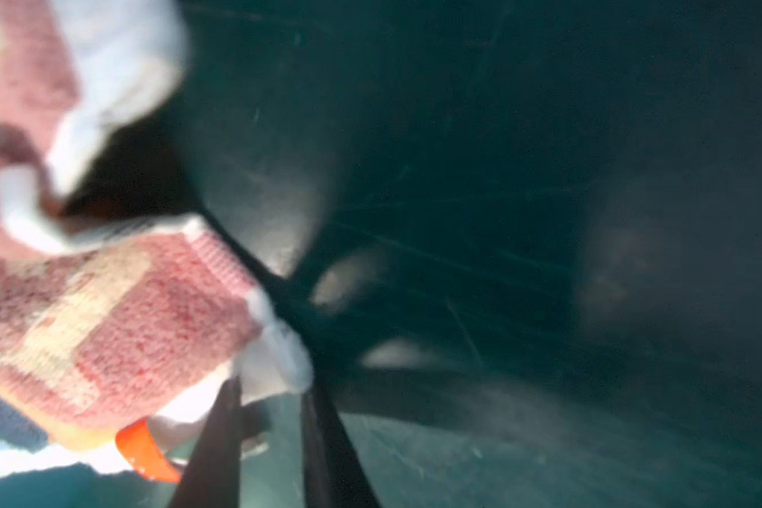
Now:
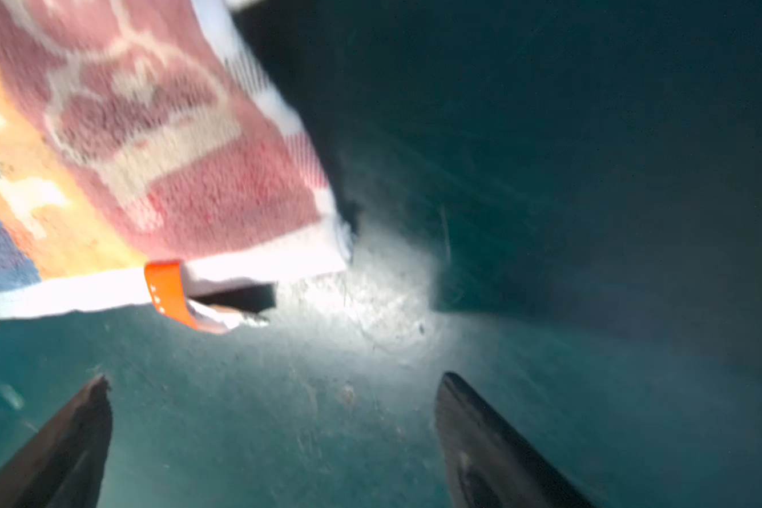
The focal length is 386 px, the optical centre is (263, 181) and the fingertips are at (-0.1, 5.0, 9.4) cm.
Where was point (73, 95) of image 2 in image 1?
out of view
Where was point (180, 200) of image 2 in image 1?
[109, 359]
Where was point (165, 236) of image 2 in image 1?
[110, 407]
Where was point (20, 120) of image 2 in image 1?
out of view
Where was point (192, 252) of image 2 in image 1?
[149, 408]
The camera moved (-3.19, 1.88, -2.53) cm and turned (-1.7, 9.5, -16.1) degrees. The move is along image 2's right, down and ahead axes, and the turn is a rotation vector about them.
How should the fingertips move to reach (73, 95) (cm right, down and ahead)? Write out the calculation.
Same point in image 1: out of view, so can't triangulate
Depth ~ 10.1 cm
Right of the camera ~ -5.0 cm
Down from the camera ~ -2.1 cm
From the fingertips = (right, down, depth) - fingertips = (-5.0, -2.1, 10.1) - (-0.1, 5.0, 9.4) = (-4.9, -7.1, 0.7) cm
Is that point where the fingertips would close? no
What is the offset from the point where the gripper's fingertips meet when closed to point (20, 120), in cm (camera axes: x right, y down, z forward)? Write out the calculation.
Same point in image 1: out of view, so can't triangulate
Depth ~ 10.7 cm
Right of the camera = (x - centre x) * depth / focal length = (20 - 263) * 10.7 / 386 = -6.7 cm
Down from the camera = (y - centre y) * depth / focal length = (120 - 181) * 10.7 / 386 = -1.7 cm
From the fingertips = (right, down, depth) - fingertips = (-6.7, -1.7, 10.7) - (-0.1, 5.0, 9.4) = (-6.6, -6.7, 1.3) cm
Is that point where the fingertips would close? no
